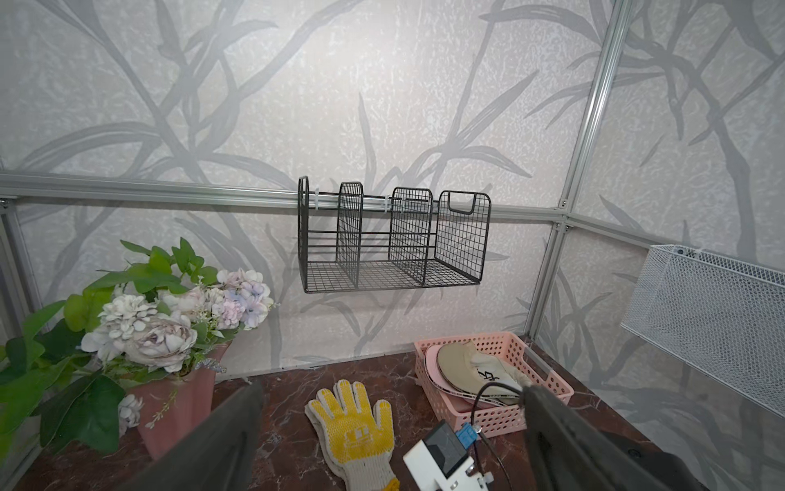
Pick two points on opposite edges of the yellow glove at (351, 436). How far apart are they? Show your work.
Physical size: about 13.4 cm
Opposite edges: (320, 440), (393, 432)
Apparent size = sqrt((393 - 320)^2 + (440 - 432)^2) = 73 px
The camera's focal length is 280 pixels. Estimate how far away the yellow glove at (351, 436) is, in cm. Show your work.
Distance from the camera = focal length * physical size / apparent size = 280 * 13.4 / 73 = 51.4 cm
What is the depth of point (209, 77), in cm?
48.2
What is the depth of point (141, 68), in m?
0.449
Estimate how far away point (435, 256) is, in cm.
67.6
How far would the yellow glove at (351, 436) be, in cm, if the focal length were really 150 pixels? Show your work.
Distance from the camera = focal length * physical size / apparent size = 150 * 13.4 / 73 = 27.5 cm
